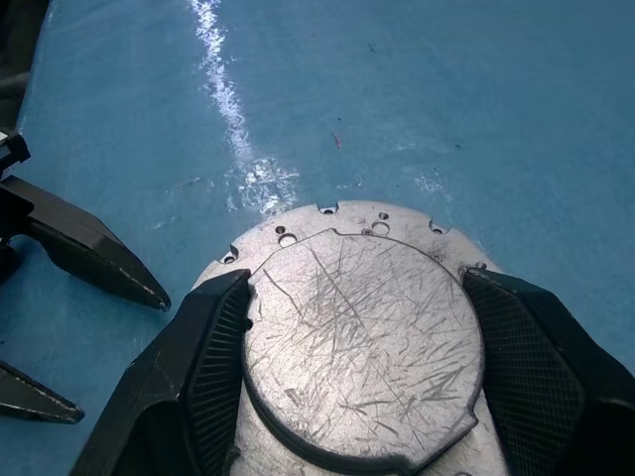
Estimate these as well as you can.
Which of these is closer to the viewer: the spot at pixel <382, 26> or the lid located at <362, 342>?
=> the lid located at <362, 342>
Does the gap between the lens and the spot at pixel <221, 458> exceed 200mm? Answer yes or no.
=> no
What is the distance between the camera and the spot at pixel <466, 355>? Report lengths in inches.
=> 3.2in
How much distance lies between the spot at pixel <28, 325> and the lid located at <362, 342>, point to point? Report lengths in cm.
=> 13.6cm
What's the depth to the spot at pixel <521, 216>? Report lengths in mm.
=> 170mm
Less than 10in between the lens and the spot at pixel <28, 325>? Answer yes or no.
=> yes
